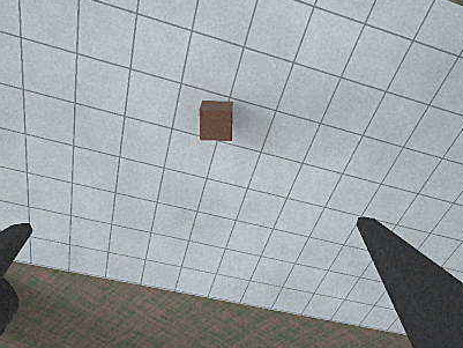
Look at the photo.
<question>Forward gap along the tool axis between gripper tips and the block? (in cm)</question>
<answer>8.5</answer>
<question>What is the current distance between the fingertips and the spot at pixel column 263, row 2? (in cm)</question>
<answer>12.0</answer>
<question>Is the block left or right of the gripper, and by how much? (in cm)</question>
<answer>right: 0.3</answer>
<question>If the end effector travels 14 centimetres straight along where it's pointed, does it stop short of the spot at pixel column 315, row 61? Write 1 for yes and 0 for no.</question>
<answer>0</answer>
